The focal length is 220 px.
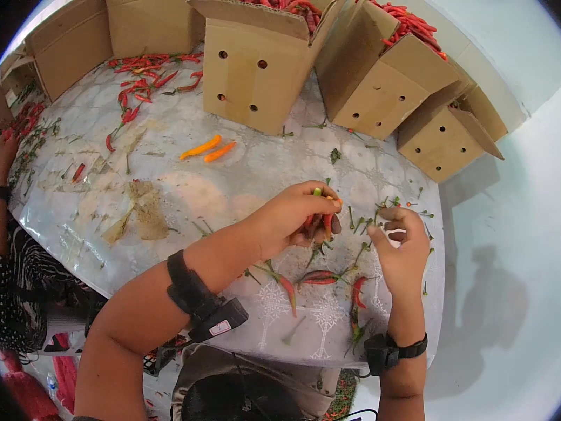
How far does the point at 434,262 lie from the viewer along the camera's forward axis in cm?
36.1

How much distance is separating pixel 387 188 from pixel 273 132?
24.7cm

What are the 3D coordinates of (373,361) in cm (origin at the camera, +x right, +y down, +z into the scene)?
(12.6, 20.9, 22.4)

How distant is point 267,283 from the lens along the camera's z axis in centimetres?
27.0

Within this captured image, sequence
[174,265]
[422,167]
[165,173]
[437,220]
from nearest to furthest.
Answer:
1. [174,265]
2. [165,173]
3. [437,220]
4. [422,167]

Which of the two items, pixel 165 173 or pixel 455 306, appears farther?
pixel 455 306

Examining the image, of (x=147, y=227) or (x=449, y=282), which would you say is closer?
(x=147, y=227)

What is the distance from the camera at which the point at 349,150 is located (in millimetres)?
405

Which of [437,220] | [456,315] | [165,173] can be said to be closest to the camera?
[165,173]

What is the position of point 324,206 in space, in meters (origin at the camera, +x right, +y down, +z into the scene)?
(0.047, -0.004, 0.229)

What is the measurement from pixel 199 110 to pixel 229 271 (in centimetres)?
30.2

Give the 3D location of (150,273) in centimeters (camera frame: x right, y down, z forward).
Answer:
(-13.6, 6.3, 18.6)

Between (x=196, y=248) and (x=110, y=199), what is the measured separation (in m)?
0.19

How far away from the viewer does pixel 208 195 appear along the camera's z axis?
0.965 ft

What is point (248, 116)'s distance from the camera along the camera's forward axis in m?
0.33

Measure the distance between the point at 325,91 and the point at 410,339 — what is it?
510 mm

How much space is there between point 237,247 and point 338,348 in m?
0.21

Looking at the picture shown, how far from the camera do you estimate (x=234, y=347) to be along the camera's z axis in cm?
23.0

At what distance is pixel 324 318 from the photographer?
0.879ft

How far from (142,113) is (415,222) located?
492mm

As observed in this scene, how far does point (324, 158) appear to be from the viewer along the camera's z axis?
0.38 metres

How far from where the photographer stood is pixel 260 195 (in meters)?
0.31

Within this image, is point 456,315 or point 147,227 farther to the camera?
point 456,315
